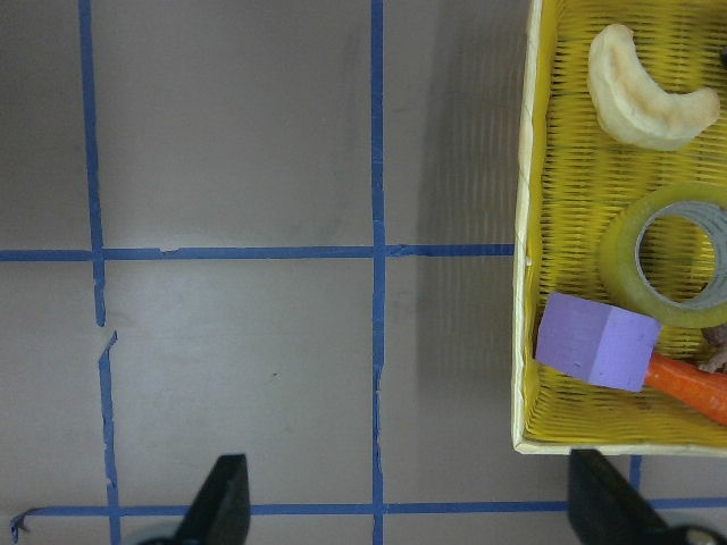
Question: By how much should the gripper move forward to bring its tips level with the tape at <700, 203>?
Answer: 251 mm

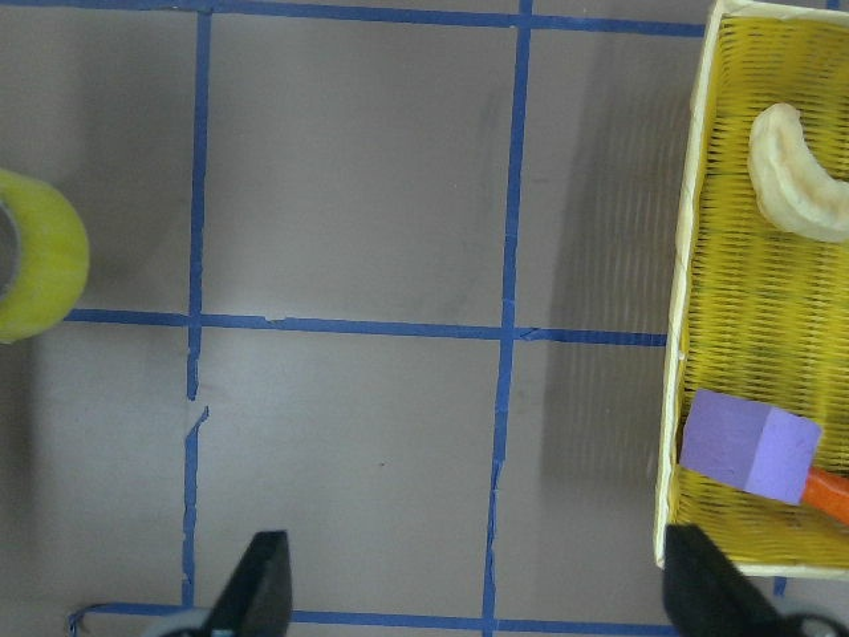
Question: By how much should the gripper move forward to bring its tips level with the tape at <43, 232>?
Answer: 216 mm

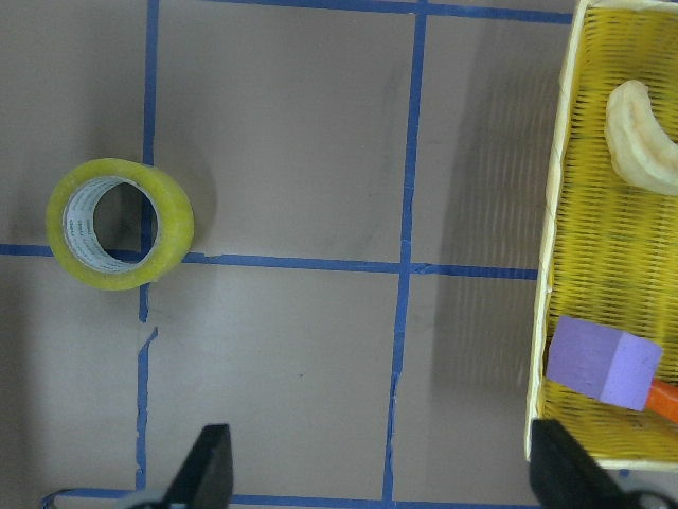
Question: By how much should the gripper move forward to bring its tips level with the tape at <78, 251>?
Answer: 259 mm

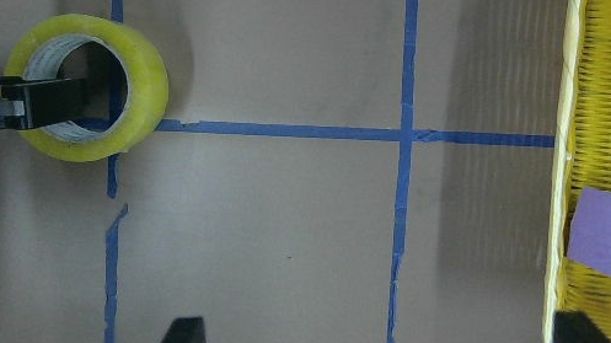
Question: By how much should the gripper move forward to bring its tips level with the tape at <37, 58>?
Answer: 275 mm

